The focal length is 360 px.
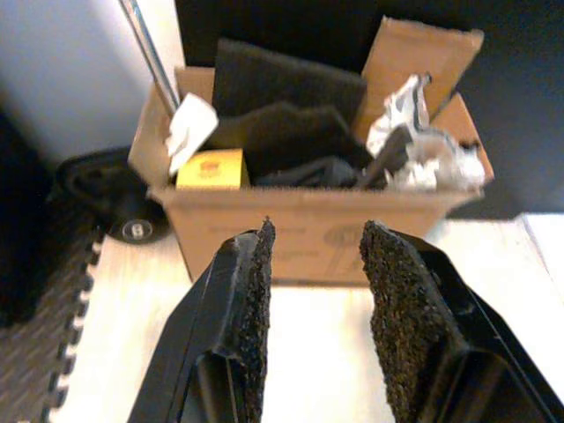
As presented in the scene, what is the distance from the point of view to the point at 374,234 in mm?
102

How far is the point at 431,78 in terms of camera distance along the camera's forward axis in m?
0.505

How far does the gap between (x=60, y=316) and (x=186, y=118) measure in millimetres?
498

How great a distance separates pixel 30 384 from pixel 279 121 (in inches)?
25.35

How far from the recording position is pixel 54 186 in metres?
0.844

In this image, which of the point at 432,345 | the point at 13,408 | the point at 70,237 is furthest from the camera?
the point at 70,237

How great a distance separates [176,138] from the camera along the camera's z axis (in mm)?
511

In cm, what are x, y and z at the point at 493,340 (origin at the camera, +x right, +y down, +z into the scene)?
(3.7, 2.3, 6.1)

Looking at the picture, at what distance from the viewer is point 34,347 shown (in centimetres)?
67.0

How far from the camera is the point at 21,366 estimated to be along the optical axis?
2.143ft

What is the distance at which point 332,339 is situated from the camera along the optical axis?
2.406 feet

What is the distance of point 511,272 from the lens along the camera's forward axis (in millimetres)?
852

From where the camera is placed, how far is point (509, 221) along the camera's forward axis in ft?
3.051

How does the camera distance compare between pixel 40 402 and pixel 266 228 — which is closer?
pixel 266 228

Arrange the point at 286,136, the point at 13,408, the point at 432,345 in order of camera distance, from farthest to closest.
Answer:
1. the point at 13,408
2. the point at 286,136
3. the point at 432,345

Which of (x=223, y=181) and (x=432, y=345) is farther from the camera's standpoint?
(x=223, y=181)

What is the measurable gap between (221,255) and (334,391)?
699 millimetres

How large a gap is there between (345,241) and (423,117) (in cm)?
22.8

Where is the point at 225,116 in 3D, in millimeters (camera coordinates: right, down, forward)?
(-89, -145, 572)

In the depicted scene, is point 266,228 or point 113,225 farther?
point 113,225

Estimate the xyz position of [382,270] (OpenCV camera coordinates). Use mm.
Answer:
(27, 17, 94)

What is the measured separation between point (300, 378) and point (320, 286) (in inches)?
7.59

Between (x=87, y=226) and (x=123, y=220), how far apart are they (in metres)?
0.140
